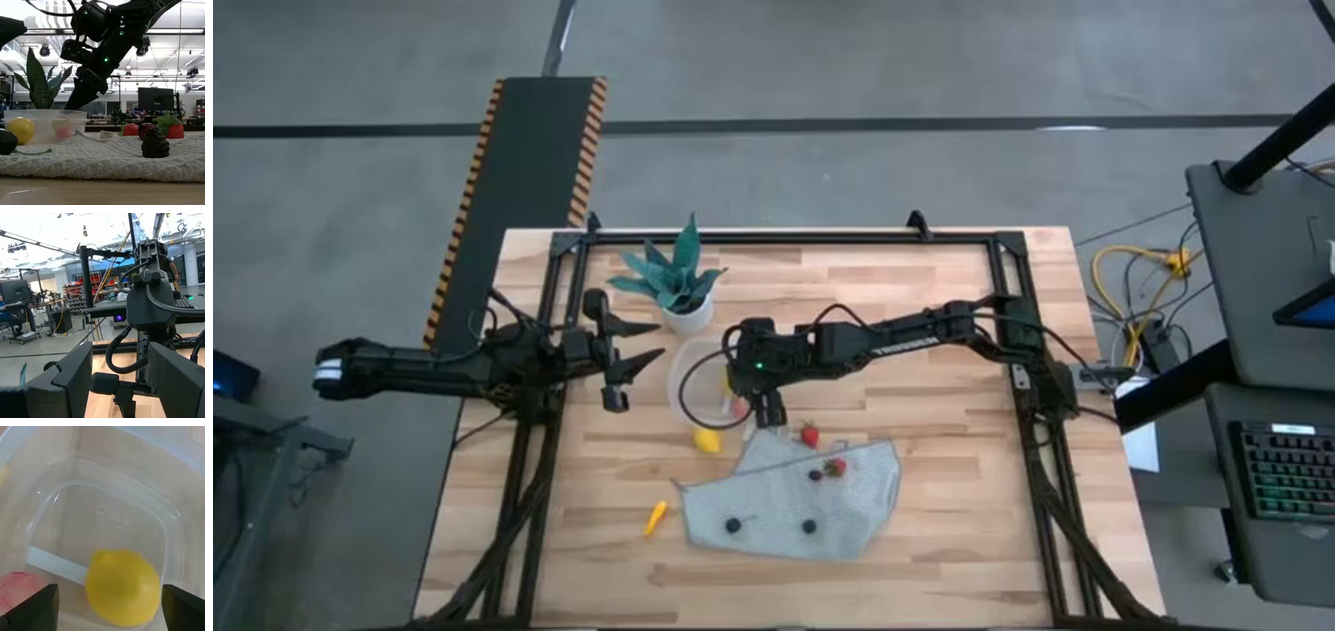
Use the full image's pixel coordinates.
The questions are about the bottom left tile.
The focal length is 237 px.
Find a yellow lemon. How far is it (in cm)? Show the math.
Pixel: (122, 585)
Endpoints: (123, 549), (123, 626)
Size in the image = 626 - 549 = 77 px
Physical size ≈ 4.7 cm
Depth = focal length · physical size / size in the image = 237 · 4.7 / 77 = 14.5 cm
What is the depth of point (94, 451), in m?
0.184
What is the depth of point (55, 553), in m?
0.165
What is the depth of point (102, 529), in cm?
18.0
